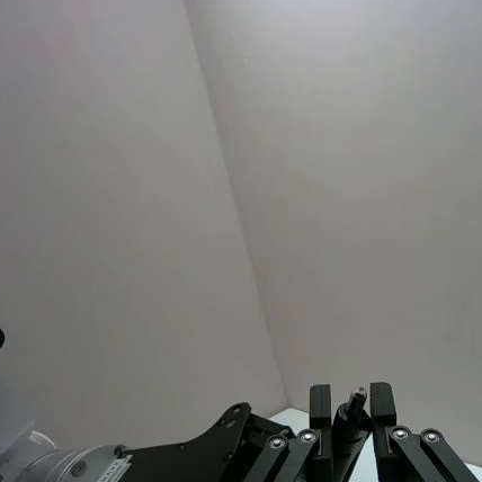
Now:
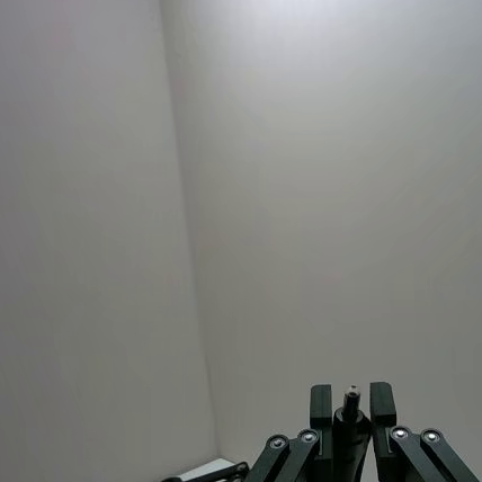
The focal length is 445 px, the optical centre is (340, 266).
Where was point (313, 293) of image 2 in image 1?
[363, 231]
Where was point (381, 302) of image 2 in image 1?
[435, 230]
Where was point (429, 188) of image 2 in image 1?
[478, 96]
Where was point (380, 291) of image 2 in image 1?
[433, 218]
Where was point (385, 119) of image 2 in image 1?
[421, 27]
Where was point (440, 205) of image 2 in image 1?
out of view
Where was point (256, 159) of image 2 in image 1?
[288, 100]
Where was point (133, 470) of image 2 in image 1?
[210, 422]
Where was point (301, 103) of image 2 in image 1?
[328, 28]
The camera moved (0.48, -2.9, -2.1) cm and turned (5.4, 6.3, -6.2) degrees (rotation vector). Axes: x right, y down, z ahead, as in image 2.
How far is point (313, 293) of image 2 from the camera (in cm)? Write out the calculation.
Same point in image 1: (363, 231)
Lens distortion: small
Corrected for the turn = (363, 231) rotated by (-5.4, -6.3, 6.2) degrees = (315, 273)
Parallax in y = 273 - 293 = -20 px
Pixels from centre = 273 - 266 = 7 px
Depth = (focal length * move down - pixels from centre * move ahead) / parallax = (445 * (-2.9) - 7 * (-2.1)) / (-20) = (-1290.5 - (-14.7)) / (-20) = -1275.8 / (-20) = 63.8 cm
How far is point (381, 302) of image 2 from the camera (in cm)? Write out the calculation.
Same point in image 1: (435, 230)
Lens distortion: small
Corrected for the turn = (435, 230) rotated by (-5.4, -6.3, 6.2) degrees = (386, 280)
Parallax in y = 280 - 302 = -22 px
Pixels from centre = 280 - 266 = 14 px
Depth = (focal length * move down - pixels from centre * move ahead) / parallax = (445 * (-2.9) - 14 * (-2.1)) / (-22) = (-1290.5 - (-29.4)) / (-22) = -1261.1 / (-22) = 57.3 cm
